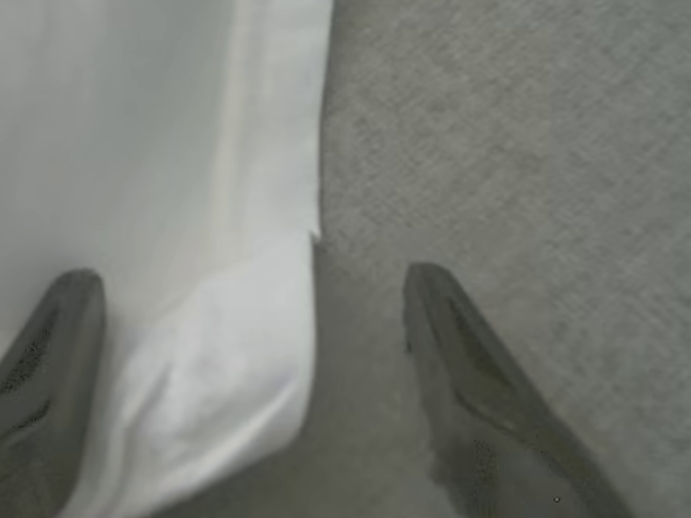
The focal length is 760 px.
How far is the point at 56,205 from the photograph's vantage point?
0.101m

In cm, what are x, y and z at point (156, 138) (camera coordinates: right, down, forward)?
(-2.9, -1.9, 11.4)

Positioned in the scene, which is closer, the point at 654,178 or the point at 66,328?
the point at 66,328

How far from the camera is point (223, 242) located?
0.118m

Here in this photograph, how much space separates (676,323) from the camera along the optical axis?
121 mm

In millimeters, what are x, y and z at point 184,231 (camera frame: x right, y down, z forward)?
(-25, -4, 116)

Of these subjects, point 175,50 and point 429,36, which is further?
point 429,36

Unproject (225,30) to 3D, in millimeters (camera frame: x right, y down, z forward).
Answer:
(-20, -39, 126)

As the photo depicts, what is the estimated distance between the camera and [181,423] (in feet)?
0.303

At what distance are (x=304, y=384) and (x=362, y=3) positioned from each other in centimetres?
8.3

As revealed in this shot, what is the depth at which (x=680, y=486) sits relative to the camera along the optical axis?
0.111 metres

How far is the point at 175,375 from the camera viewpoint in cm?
9.6

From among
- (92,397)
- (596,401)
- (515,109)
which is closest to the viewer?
(92,397)

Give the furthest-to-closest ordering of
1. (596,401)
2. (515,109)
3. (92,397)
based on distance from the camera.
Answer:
1. (515,109)
2. (596,401)
3. (92,397)

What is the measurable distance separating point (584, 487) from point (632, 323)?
52mm

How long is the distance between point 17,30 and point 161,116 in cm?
2.6

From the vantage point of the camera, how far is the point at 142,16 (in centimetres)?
11.2

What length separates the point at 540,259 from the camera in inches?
4.88

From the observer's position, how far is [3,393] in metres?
0.079

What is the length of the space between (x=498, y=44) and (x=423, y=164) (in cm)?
3.1

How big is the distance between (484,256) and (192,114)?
2.02 inches

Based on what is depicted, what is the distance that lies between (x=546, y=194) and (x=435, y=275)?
0.037 meters

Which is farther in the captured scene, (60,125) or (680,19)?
(680,19)
